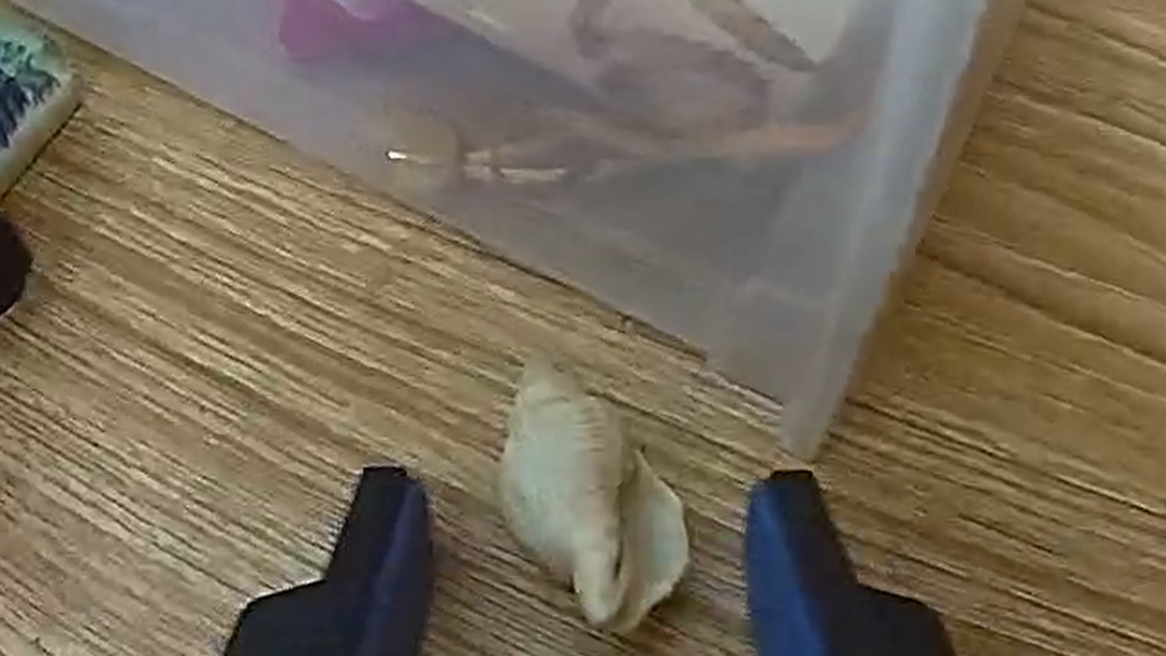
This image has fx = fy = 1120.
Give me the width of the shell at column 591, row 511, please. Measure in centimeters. approx. 1.6 centimeters
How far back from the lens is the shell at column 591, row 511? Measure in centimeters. approx. 11.6 centimeters
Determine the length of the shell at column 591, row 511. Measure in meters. approx. 0.027 meters
